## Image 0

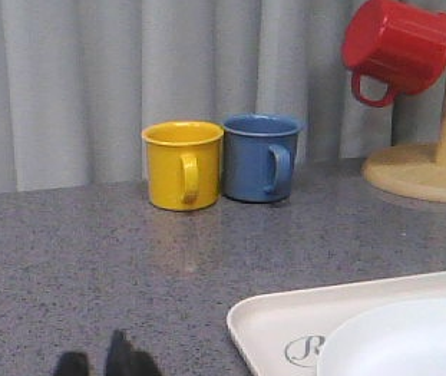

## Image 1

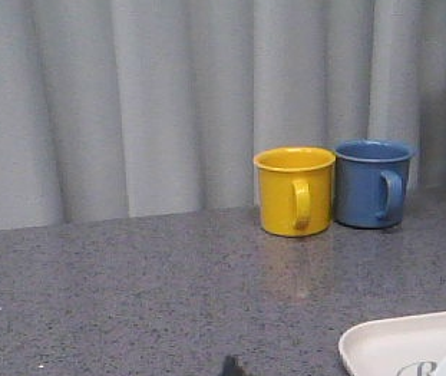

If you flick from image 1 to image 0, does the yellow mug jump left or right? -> left
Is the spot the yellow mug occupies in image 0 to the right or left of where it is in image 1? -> left
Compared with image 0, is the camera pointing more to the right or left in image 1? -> left
